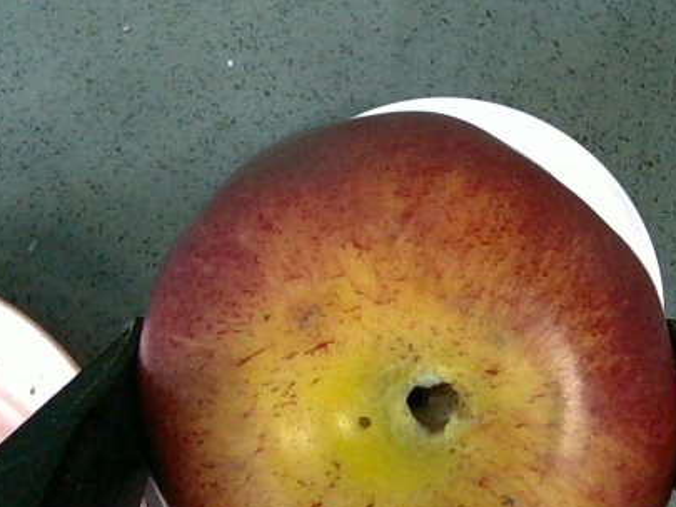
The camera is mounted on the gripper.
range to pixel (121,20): 285 millimetres
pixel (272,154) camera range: 90 millimetres
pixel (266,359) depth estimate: 76 millimetres
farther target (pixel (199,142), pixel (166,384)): pixel (199,142)
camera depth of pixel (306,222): 79 millimetres
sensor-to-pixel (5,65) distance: 282 millimetres
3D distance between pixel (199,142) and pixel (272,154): 181 millimetres
